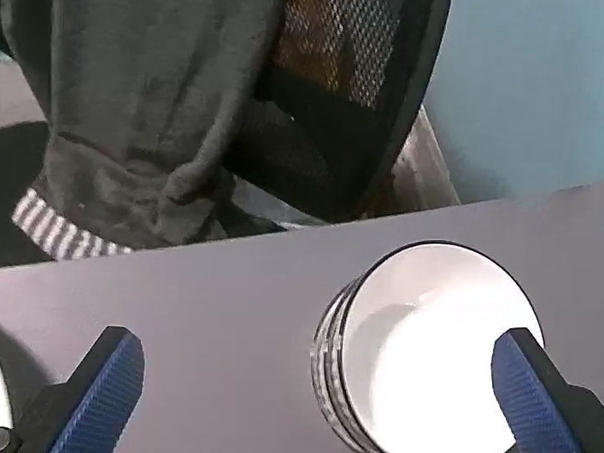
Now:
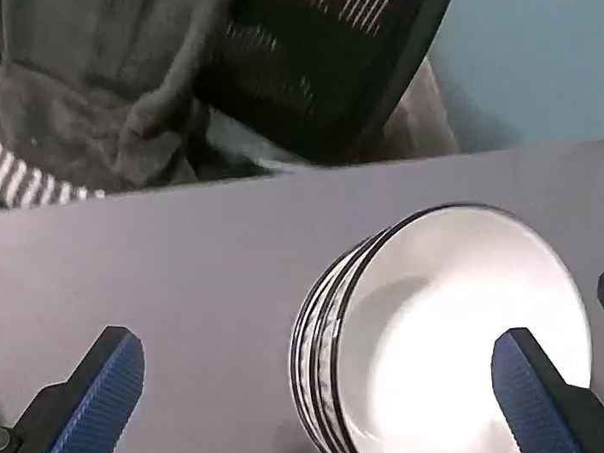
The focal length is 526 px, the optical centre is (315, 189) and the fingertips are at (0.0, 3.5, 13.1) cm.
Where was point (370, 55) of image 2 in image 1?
[371, 126]
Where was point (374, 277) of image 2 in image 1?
[367, 302]
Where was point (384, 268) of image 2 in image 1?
[377, 294]
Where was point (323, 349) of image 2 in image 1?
[332, 361]
